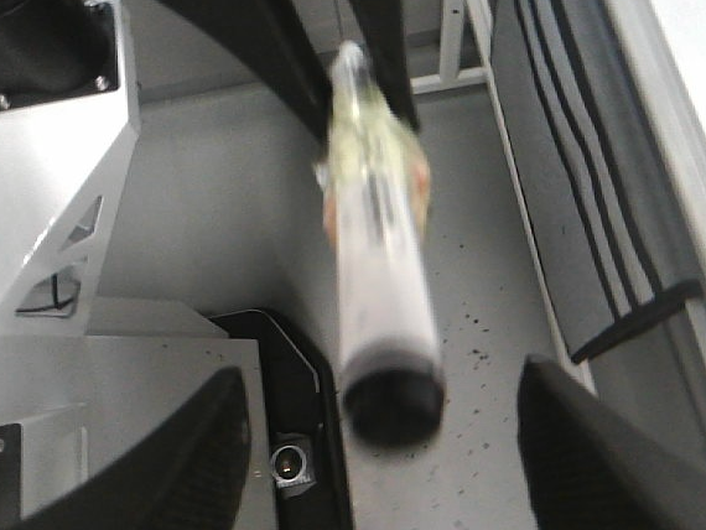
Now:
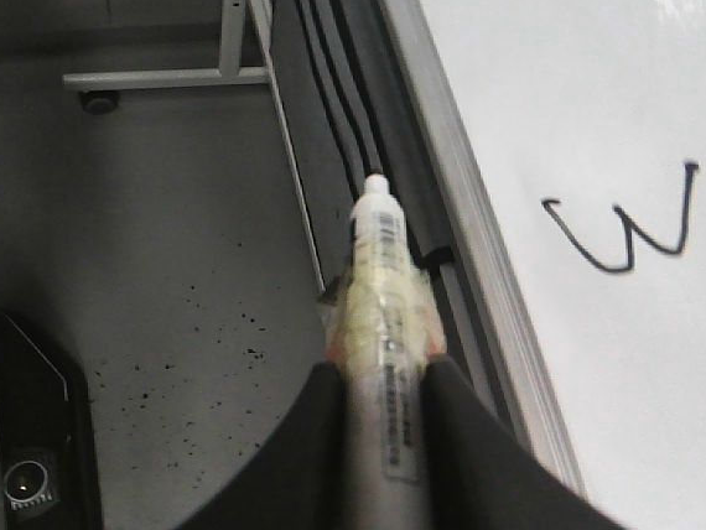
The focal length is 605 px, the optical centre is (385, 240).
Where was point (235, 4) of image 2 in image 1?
[455, 11]
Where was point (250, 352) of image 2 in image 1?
[476, 352]
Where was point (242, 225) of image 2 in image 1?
[463, 227]
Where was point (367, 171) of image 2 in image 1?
[597, 191]
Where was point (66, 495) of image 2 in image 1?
[320, 478]
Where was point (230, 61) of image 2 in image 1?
[450, 66]
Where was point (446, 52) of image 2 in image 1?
[693, 77]
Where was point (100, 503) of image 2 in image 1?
[348, 484]
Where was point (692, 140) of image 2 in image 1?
out of view
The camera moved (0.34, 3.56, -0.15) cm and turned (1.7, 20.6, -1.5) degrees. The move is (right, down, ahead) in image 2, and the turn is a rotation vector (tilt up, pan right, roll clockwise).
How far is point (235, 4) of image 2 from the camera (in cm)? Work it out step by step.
Same point in image 1: (455, 11)
Lens distortion: small
Corrected for the turn = (455, 11) rotated by (-1.7, -20.6, 1.5) degrees = (241, 26)
Disparity in y = 26 - 4 = 22 px
Pixels from centre = 26 - 240 = -214 px
Depth = (focal length · move down - pixels from centre · move ahead) / disparity = (605 · 3.56 - (-214) · (-0.15)) / 22 = (2153.8 - 32.1) / 22 = 2121.7 / 22 = 96.4 cm
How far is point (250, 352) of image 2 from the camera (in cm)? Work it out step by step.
Same point in image 1: (476, 352)
Lens distortion: small
Corrected for the turn = (476, 352) rotated by (-1.7, -20.6, 1.5) degrees = (252, 372)
Disparity in y = 372 - 352 = 20 px
Pixels from centre = 372 - 240 = 132 px
Depth = (focal length · move down - pixels from centre · move ahead) / disparity = (605 · 3.56 - 132 · (-0.15)) / 20 = (2153.8 - (-19.8)) / 20 = 2173.6 / 20 = 108.7 cm
